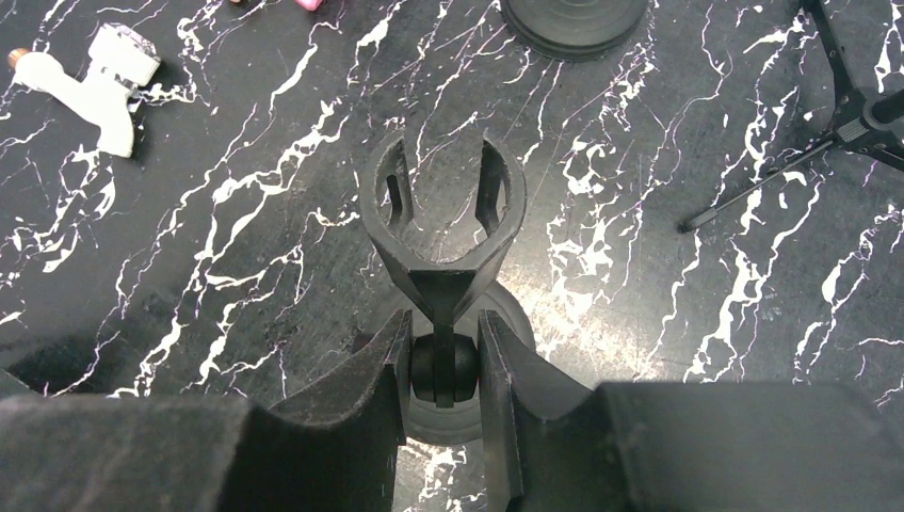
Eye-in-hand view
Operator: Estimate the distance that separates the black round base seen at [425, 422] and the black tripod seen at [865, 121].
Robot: 33.2 centimeters
